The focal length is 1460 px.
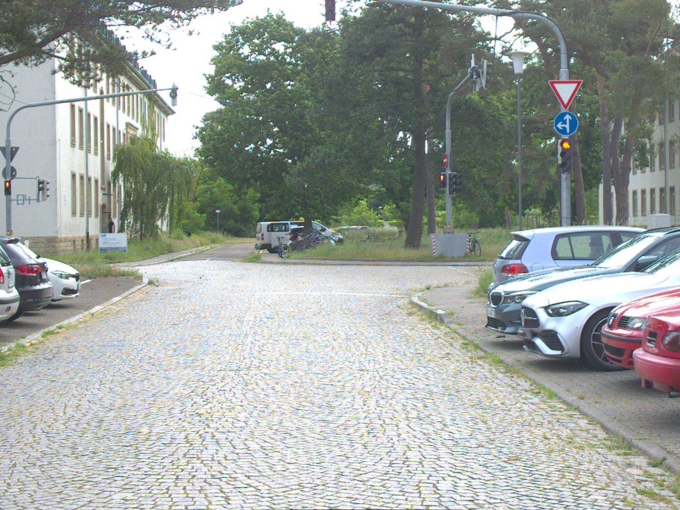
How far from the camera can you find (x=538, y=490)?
338 inches

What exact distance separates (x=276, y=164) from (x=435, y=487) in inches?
2716

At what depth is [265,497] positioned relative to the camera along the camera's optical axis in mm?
8133

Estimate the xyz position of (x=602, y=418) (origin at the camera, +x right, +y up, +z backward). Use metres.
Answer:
(2.12, -1.31, -11.71)

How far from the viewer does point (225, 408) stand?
11.8 metres

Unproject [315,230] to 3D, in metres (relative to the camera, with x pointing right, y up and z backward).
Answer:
(-1.25, 1.22, -73.13)

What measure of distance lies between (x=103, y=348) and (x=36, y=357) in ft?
3.10

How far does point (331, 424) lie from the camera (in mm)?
11089

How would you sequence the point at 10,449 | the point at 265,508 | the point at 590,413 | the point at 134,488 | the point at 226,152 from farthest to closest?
the point at 226,152 → the point at 590,413 → the point at 10,449 → the point at 134,488 → the point at 265,508

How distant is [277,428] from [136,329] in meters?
10.8

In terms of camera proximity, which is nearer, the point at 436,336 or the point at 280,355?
the point at 280,355

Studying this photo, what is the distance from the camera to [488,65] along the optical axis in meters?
51.4

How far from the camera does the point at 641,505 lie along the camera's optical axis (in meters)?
8.20

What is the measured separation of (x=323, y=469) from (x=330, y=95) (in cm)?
6736

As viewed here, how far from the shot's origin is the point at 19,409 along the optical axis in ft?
40.1

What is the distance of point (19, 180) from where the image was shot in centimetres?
6815

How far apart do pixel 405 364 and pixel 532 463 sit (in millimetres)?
6335

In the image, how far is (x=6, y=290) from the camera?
19.6 metres

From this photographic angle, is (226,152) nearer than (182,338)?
No

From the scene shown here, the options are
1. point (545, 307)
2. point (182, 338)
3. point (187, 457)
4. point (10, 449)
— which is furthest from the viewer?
point (182, 338)

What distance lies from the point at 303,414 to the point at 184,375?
306 centimetres

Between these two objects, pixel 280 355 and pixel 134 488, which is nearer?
pixel 134 488

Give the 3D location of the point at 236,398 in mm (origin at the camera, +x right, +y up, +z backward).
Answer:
(-892, -1219, -12496)
